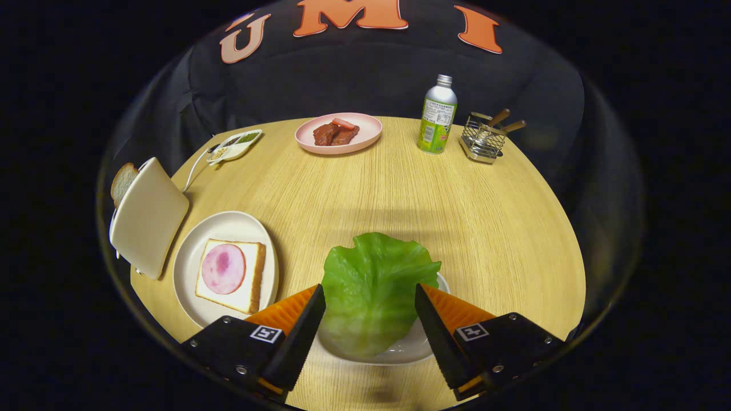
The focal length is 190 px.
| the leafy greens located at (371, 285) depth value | 15.0 centimetres. |
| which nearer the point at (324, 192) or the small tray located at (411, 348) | The small tray located at (411, 348). |
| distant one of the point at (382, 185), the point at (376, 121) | The point at (376, 121). |
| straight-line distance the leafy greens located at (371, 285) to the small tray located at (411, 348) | 9.6 centimetres. |
